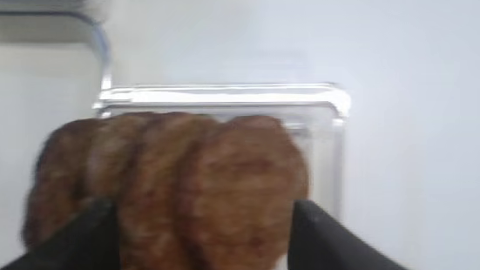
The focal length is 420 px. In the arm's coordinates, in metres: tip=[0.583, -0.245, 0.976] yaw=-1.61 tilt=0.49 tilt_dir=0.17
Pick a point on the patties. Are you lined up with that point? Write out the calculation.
Patties: at (180, 197)
Where the gripper would land: (221, 212)
Error right in the picture: about -0.018 m
Error up in the picture: about 0.008 m
Picture right, in the arm's axes = (cos(yaw), sin(yaw)) = (cos(-1.61), sin(-1.61)) = (-0.039, -0.999)
Picture up, in the arm's axes = (-sin(yaw), cos(yaw)) = (0.999, -0.039)
Move = error right * picture right + error up * picture up = -0.018 * (-0.039, -0.999) + 0.008 * (0.999, -0.039) = (0.009, 0.018) m
New position = tip + move = (0.583, -0.245) + (0.009, 0.018) = (0.592, -0.227) m
Distance to move = sqrt(0.009^2 + 0.018^2) = 0.02012 m
Lined up (within 0.02 m)? 0.02012 >= 0.02, so no
